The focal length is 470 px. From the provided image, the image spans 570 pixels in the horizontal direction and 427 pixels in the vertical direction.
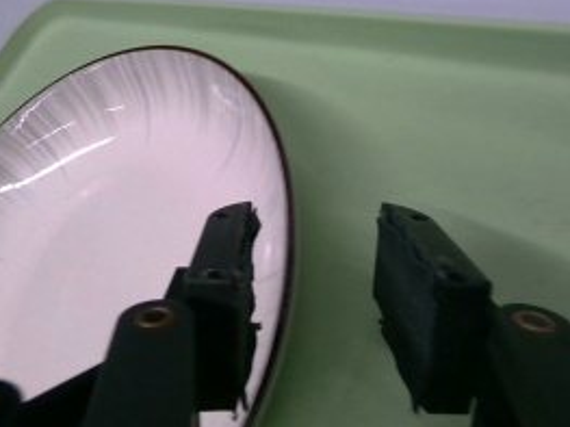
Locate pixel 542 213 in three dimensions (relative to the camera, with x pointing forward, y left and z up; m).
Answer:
(0.117, -0.063, 0.000)

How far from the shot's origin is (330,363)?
12.7 centimetres

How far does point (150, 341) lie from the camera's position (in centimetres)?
6.2

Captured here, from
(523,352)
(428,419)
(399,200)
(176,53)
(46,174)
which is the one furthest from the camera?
(46,174)

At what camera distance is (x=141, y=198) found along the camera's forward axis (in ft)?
0.598

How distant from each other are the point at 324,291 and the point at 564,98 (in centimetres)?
8.2

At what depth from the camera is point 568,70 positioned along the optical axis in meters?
0.126

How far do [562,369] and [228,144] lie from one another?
4.74 inches

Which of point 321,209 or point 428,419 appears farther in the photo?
point 321,209

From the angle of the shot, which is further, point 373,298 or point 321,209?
point 321,209

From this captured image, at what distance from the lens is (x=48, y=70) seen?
27.1 centimetres

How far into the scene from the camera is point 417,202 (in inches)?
5.23

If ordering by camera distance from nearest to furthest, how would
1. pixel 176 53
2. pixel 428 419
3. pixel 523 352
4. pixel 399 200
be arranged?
1. pixel 523 352
2. pixel 428 419
3. pixel 399 200
4. pixel 176 53

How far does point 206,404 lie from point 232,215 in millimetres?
37

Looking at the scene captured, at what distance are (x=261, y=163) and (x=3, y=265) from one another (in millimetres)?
129

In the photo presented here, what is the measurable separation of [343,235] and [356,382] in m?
0.041

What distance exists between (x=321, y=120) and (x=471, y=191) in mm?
56

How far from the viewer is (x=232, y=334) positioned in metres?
0.073

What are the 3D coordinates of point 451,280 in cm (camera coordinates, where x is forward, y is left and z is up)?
(7.2, -2.5, -1.0)

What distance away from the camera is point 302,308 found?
137 mm

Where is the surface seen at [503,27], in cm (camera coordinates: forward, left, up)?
(13.1, -6.0, 5.2)

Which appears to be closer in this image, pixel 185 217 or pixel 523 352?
pixel 523 352

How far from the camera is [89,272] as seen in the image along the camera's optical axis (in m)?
0.182
